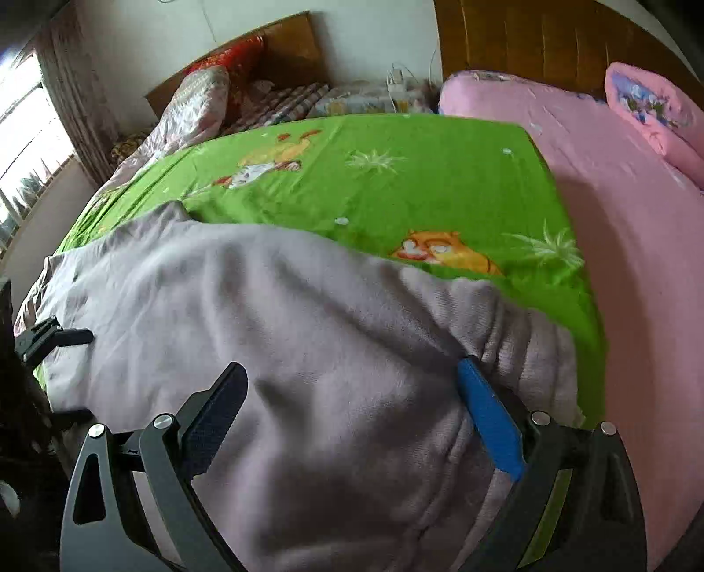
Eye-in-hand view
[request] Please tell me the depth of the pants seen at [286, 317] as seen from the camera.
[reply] 141 millimeters
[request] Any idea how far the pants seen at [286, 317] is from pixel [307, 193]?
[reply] 156 millimeters
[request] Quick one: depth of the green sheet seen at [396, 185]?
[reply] 239 millimeters
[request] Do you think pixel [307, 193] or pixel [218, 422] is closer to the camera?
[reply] pixel [218, 422]
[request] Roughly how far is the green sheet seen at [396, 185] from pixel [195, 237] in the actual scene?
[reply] 192 millimeters
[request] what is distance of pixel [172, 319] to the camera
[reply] 167 millimeters
